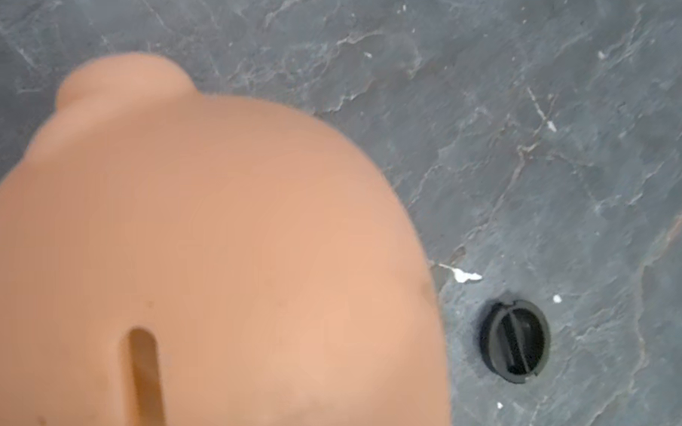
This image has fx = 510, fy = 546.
Is the spot at pixel column 470, row 185 nearer than 4.8 inches to the camera or not? Yes or no? Answer: no
The spot at pixel column 188, row 411 or the spot at pixel column 638, row 215, farther from camera? Answer: the spot at pixel column 638, row 215
Give an estimate of the distance between the peach-tan pig at column 186, row 307 and the spot at pixel column 470, row 185. (Unit: inches) Answer: 8.4 inches
How far into the scene is the peach-tan pig at column 186, row 307, counting from the camera? (Unit: inches) Answer: 2.5 inches
